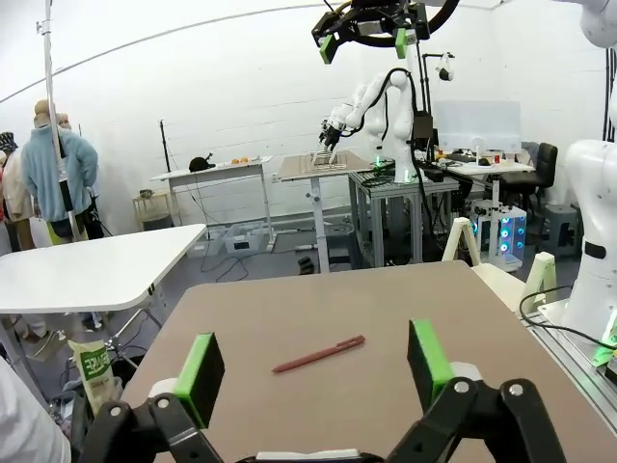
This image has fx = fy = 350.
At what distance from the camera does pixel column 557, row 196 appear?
3.04 m

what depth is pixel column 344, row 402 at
0.39 m

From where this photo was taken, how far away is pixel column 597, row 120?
2.28 m

